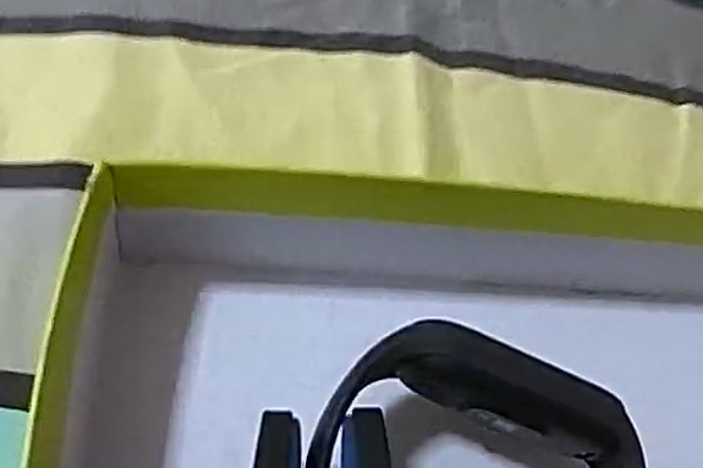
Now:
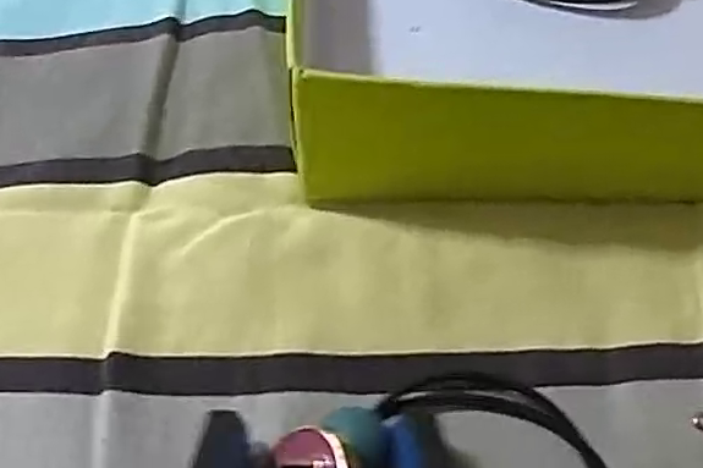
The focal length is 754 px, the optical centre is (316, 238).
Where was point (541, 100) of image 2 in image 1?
out of view
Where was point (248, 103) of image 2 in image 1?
out of view
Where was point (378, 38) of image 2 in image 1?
out of view
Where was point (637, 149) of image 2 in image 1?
out of view
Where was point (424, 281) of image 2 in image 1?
out of view
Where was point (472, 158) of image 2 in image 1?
out of view
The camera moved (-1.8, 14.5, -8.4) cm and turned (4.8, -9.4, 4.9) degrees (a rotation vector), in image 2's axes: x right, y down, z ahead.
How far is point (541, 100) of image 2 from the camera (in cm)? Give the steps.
In image 1: out of view, so can't triangulate
Depth ≈ 13.0 cm
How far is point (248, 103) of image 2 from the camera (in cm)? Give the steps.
In image 1: out of view, so can't triangulate
Depth ≈ 17.7 cm
